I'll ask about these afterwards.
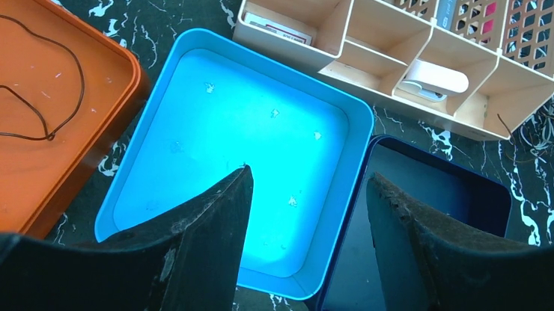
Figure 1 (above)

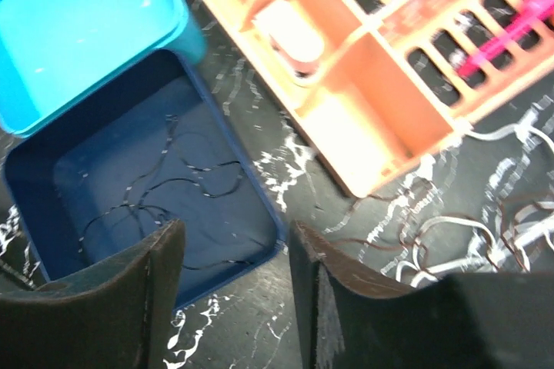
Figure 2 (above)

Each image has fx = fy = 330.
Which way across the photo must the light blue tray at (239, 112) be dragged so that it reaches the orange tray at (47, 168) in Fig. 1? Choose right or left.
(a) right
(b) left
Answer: (b) left
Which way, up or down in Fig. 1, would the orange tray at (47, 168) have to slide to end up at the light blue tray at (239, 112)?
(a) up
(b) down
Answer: (a) up
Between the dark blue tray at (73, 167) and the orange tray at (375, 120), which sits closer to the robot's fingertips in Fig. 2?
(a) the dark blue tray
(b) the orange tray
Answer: (b) the orange tray
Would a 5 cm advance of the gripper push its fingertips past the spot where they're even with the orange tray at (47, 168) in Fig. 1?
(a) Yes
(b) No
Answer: (b) No
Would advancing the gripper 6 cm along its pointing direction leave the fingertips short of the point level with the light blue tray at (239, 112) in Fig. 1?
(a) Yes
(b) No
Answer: (a) Yes
